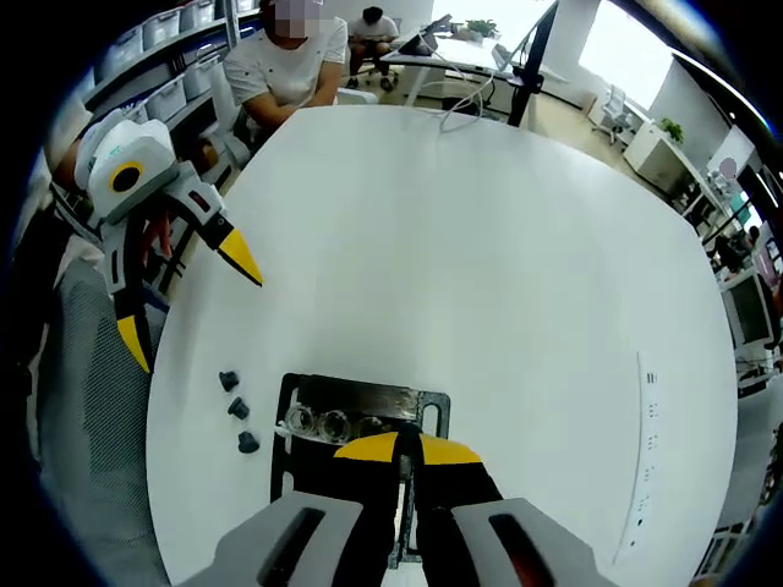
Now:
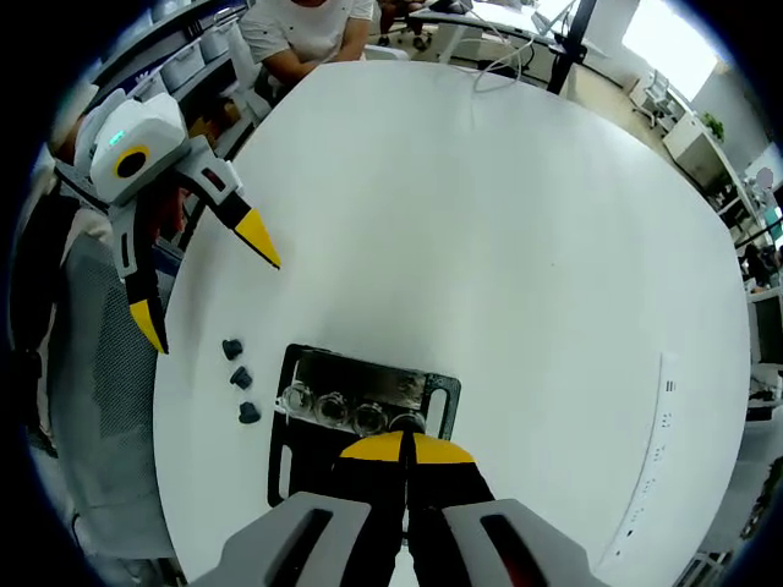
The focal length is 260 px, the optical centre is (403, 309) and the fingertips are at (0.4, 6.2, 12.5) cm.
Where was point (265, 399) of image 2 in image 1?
[264, 427]
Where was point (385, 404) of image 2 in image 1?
[384, 417]
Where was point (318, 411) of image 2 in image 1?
[321, 429]
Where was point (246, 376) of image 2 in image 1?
[243, 406]
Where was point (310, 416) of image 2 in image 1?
[312, 435]
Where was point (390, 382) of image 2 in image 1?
[386, 397]
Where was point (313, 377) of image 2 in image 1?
[312, 398]
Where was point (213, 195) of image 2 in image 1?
[199, 215]
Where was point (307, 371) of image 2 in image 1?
[305, 393]
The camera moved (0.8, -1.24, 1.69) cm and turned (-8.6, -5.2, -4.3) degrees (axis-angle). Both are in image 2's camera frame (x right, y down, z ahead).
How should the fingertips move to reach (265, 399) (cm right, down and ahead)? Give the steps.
Match in image 1: (264, 427)
Lens distortion: too large to triangulate
Depth ~ 18.4 cm
Right of the camera ~ -11.3 cm
Down from the camera ~ 7.4 cm
From the fingertips = (right, down, depth) - fingertips = (-11.3, 7.4, 18.4) - (0.4, 6.2, 12.5) = (-11.7, 1.2, 5.9) cm
Would the fingertips close on that exact spot? no
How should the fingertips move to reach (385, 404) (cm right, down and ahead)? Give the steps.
Match in image 1: (384, 417)
Lens distortion: small
With the camera's turn undone = (384, 417) rotated by (8.6, 5.2, 4.3) degrees = (402, 373)
Disparity in y = 373 - 404 = -31 px
Pixels from centre = 373 - 309 = 64 px
Depth = (focal length * move down - pixels from centre * move ahead) / disparity = (260 * (-1.24) - 64 * 1.69) / (-31) = (-322.4 - 108.16) / (-31) = -430.56 / (-31) = 13.9 cm
Right of the camera ~ -1.0 cm
Down from the camera ~ 5.3 cm
From the fingertips = (right, down, depth) - fingertips = (-1.0, 5.3, 13.9) - (0.4, 6.2, 12.5) = (-1.4, -0.9, 1.4) cm
Would the fingertips close on that exact spot? maybe
